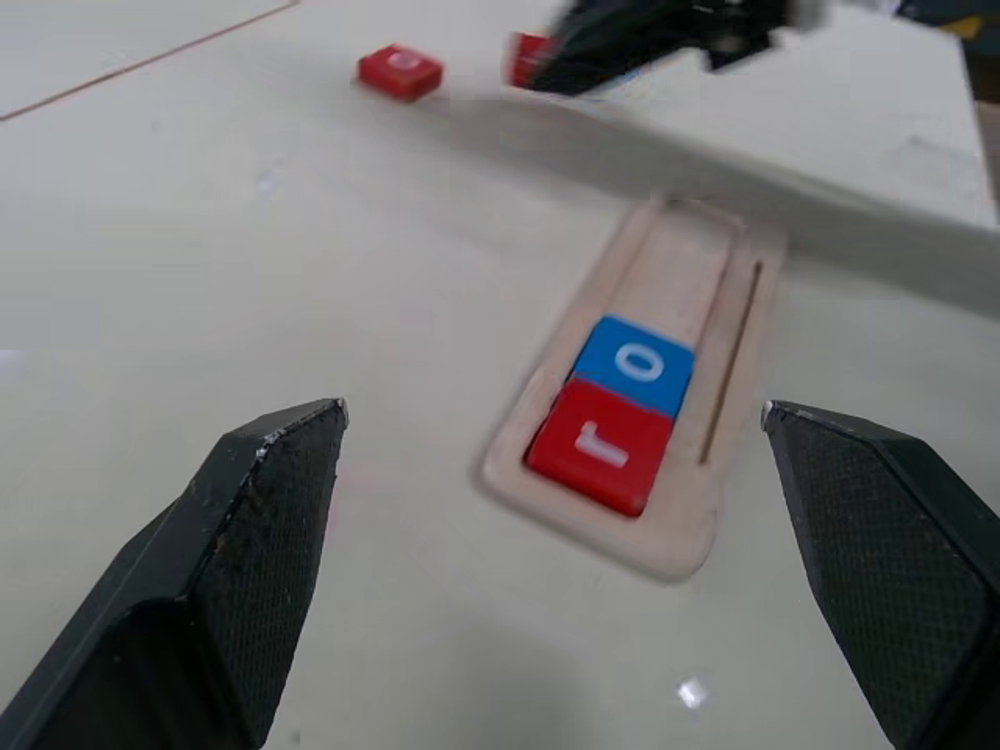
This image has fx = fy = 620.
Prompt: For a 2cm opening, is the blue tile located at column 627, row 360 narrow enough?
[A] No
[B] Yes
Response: A

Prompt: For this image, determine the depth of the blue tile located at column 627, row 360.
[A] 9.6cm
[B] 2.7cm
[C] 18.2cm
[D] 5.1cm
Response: C

